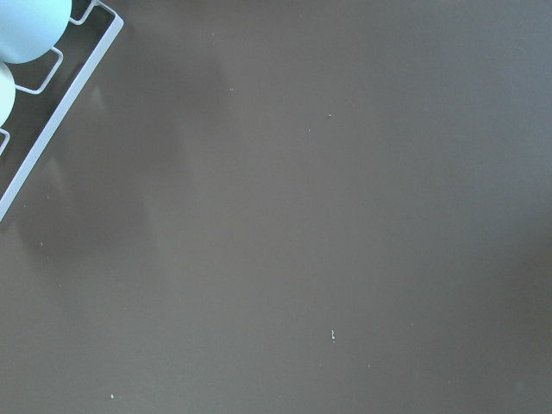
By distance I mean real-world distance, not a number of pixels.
est. distance the spot at (297, 288) to the spot at (458, 57):
223 mm
the spot at (26, 305) depth (from camera):
326 mm
estimated depth of the spot at (433, 82):
317 mm
